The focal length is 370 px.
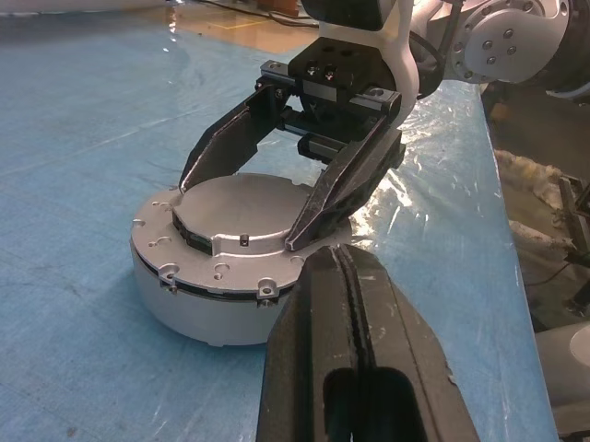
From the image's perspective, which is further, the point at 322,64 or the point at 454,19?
the point at 454,19

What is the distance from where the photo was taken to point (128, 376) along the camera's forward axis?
0.415 feet

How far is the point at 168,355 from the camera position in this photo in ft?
0.445

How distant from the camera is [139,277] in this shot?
0.135 meters

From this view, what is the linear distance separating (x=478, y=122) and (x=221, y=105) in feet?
1.050

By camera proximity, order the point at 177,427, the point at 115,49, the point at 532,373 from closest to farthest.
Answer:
1. the point at 177,427
2. the point at 532,373
3. the point at 115,49

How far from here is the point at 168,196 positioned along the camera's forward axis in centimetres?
15.9

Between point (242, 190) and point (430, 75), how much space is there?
0.121m

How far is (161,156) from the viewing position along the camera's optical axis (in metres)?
0.261

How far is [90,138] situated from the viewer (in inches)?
10.48

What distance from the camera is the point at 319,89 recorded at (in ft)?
0.549

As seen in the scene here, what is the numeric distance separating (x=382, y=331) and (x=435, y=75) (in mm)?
174

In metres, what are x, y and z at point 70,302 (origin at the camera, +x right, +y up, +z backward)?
(-0.093, -0.033, -0.149)

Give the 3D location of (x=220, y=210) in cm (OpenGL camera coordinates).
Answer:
(-2.9, 0.5, -14.3)

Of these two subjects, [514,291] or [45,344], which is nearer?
[45,344]

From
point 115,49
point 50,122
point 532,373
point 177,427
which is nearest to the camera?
point 177,427

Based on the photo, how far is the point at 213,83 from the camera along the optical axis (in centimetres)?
40.7

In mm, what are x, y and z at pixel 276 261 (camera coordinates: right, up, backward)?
(-7, -14, -129)

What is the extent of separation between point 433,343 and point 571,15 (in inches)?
9.41

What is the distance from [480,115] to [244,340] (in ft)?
1.563

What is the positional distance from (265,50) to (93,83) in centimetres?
30.7

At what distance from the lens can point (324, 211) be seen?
13.3 centimetres

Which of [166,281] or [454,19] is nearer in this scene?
[166,281]
